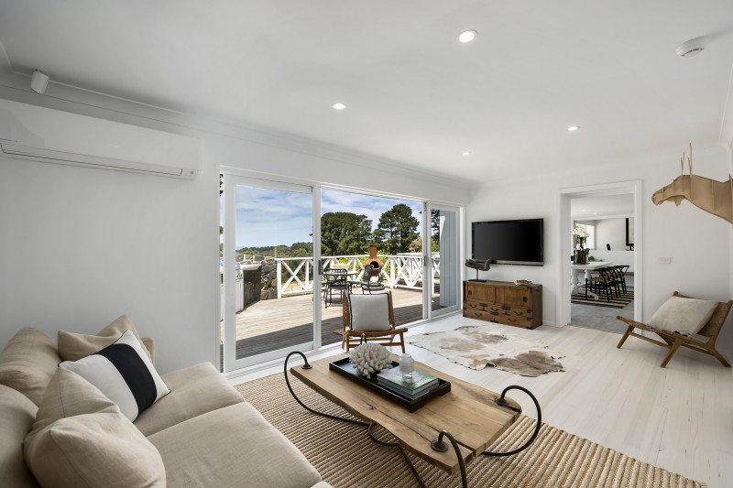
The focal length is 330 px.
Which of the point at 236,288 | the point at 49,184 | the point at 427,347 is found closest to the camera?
the point at 49,184

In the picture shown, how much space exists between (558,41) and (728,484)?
8.62 feet

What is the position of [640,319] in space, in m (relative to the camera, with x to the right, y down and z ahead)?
(3.61, 0.99, 4.41)

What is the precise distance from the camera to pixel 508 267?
5820 millimetres

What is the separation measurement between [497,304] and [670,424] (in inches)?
118

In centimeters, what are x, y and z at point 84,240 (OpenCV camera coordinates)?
(-210, -3, 249)

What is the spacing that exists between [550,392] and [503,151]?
2.70 m

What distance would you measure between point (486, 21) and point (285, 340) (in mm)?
3545

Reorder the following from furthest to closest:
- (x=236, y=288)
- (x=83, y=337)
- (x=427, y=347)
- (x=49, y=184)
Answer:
(x=427, y=347), (x=236, y=288), (x=49, y=184), (x=83, y=337)

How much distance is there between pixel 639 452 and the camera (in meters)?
2.12

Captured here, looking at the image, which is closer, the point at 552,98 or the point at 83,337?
the point at 83,337

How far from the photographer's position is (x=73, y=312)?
2.44 m

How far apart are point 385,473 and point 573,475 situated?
108cm

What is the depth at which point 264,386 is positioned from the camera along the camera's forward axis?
10.2 feet

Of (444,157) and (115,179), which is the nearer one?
(115,179)

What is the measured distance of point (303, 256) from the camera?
3947 mm

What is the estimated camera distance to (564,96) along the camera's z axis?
2.59m

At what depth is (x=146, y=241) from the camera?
2752 mm

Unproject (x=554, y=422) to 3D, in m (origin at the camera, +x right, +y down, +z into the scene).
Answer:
(1.39, 1.32, 2.46)

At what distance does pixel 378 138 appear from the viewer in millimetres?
3625

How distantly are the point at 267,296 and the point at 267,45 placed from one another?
2575mm

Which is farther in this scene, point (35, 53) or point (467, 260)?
point (467, 260)

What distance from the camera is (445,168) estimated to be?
5.04 m
